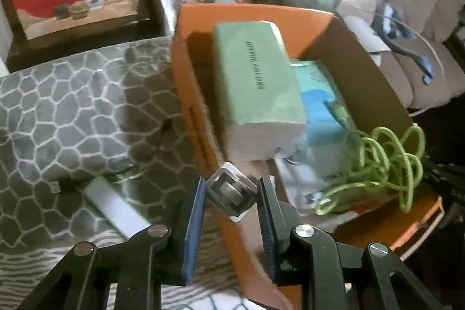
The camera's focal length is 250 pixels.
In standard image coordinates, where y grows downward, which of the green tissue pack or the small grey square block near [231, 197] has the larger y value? The small grey square block
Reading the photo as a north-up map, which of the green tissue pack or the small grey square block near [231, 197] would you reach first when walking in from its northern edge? The green tissue pack
